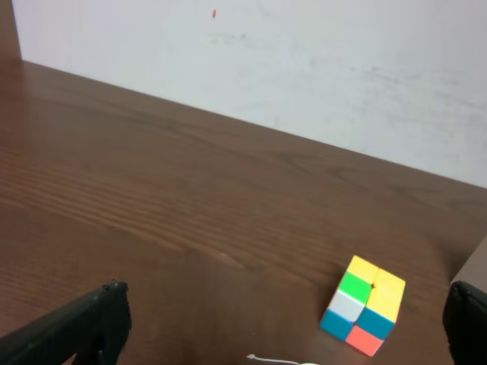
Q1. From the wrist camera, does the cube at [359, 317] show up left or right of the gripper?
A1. Right.

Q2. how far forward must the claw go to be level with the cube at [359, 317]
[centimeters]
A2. Around 11.6 centimeters.

